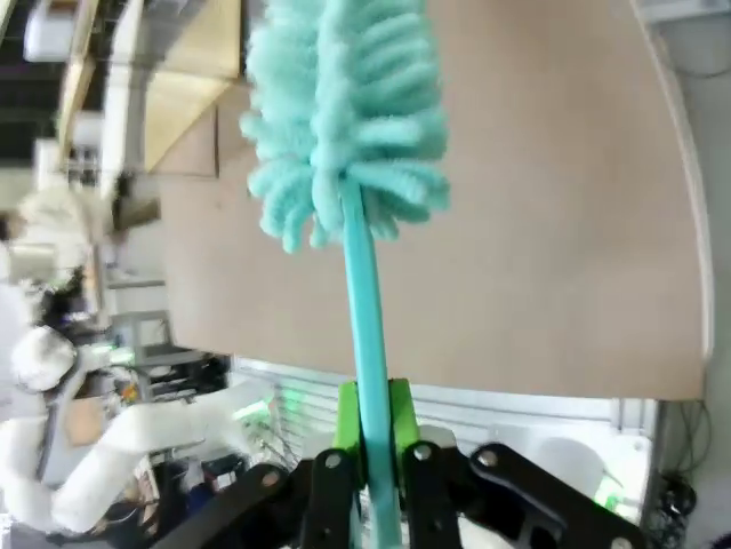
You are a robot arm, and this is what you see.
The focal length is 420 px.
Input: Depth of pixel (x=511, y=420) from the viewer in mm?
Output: 540mm
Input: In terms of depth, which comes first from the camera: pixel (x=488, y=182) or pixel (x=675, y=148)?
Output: pixel (x=675, y=148)
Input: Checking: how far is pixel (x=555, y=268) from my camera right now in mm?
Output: 353mm
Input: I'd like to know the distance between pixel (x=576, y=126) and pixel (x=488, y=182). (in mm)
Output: 112mm
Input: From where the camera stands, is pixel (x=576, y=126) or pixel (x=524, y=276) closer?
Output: pixel (x=576, y=126)
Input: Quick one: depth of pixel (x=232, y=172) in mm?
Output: 813mm
